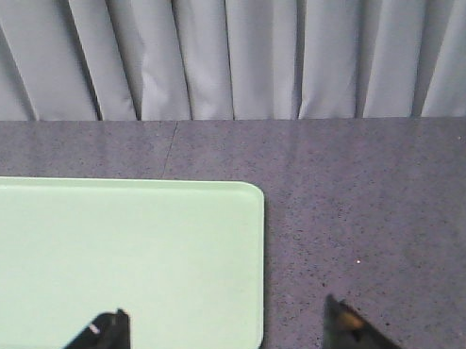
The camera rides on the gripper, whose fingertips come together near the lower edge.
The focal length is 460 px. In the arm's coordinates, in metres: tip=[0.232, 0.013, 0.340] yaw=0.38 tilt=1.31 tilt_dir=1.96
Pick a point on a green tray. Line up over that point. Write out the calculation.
Green tray: pixel (24, 258)
Spot straight below the gripper: below the image
Gap right in the image ≈ -0.216 m
Gap up in the image ≈ 0.292 m
Image right, in the arm's axes = (cos(yaw), sin(yaw)) = (cos(0.38), sin(0.38)) = (0.929, 0.371)
Image up, in the arm's axes = (-sin(yaw), cos(yaw)) = (-0.371, 0.929)
Move = gap right * image right + gap up * image up = -0.216 * (0.929, 0.371) + 0.292 * (-0.371, 0.929) = (-0.309, 0.191) m
Target = tip + move = (0.232, 0.013) + (-0.309, 0.191) = (-0.077, 0.204) m
Length of the move = sqrt((-0.309)^2 + 0.191^2) = 0.363 m
Lined up to begin with (within 0.02 m)? 0.363 >= 0.02, so no
